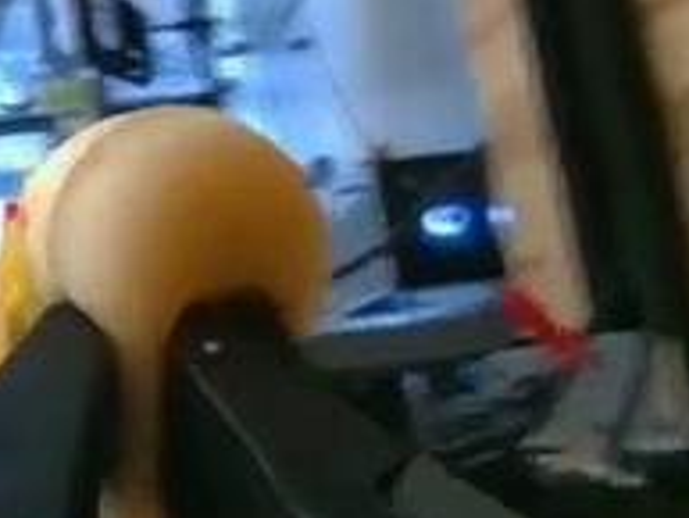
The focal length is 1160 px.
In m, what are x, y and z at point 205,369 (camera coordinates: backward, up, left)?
(-0.092, -0.009, 0.011)

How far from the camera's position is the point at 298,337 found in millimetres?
111

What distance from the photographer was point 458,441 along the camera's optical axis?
57.2 cm

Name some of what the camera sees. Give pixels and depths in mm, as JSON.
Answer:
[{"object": "tan underside", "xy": [162, 244], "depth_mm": 102}]

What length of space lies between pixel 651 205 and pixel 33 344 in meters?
0.464

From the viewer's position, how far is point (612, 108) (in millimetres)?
546

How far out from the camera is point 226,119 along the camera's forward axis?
0.111 metres

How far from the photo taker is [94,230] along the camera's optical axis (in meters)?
0.102

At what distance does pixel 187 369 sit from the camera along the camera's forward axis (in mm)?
96

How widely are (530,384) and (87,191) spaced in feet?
1.702

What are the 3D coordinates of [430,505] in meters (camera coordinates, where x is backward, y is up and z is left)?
(-0.073, -0.014, -0.004)

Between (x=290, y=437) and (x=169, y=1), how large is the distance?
174.92 inches

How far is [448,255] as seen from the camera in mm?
2116

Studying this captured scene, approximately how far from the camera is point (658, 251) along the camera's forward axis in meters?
0.530
